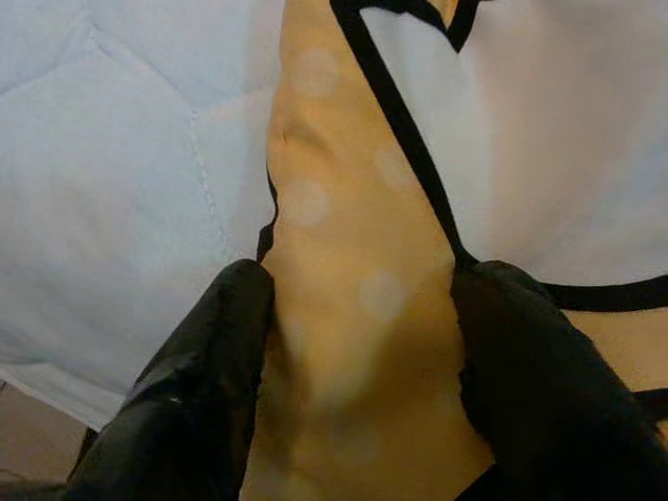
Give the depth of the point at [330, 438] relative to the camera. It's about 8.6 cm away.
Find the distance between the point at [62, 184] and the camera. Close to 12.2 cm.
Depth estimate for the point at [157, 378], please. That's 6.1 cm.
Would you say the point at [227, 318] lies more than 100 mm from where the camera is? No
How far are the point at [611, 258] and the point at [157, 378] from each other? Around 9.3 cm, point to point.
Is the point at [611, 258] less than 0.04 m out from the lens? No
